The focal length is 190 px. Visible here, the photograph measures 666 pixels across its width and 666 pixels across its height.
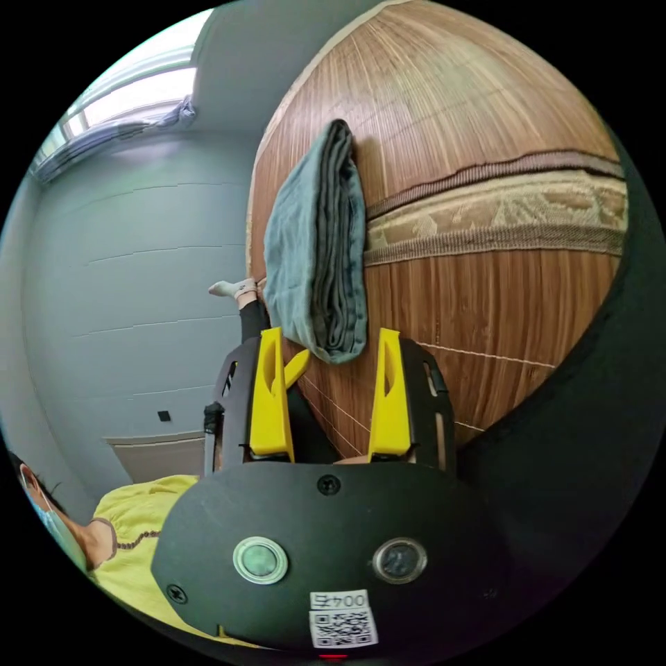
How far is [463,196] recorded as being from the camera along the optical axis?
4.47 inches

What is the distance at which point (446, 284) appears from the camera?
0.468 feet

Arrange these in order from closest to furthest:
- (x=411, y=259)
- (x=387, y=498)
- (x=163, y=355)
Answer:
1. (x=387, y=498)
2. (x=411, y=259)
3. (x=163, y=355)

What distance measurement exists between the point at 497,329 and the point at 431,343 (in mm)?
60

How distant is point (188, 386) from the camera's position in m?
1.248

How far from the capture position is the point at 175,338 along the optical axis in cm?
116.0

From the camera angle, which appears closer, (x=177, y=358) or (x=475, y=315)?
(x=475, y=315)

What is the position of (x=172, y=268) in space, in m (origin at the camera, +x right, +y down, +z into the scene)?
(-1.185, -0.509, 1.084)

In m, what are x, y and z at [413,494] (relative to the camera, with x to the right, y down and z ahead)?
(0.023, 0.044, 0.042)

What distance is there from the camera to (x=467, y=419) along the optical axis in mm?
143

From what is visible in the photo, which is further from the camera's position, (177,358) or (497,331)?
(177,358)

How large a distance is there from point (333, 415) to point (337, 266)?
0.917 ft

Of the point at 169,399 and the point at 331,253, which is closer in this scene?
the point at 331,253

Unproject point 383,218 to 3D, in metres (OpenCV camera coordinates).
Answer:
(0.056, -0.133, 0.190)

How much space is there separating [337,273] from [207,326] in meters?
1.436

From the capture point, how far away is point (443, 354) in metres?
0.156

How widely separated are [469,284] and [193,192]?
6.106ft

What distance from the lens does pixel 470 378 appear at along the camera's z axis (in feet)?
0.453

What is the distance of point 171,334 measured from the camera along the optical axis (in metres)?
1.139

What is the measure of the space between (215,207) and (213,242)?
30.3cm

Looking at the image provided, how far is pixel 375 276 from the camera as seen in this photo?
208 millimetres

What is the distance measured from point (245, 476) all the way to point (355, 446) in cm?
31.3

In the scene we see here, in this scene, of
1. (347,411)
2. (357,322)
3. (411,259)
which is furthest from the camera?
(347,411)
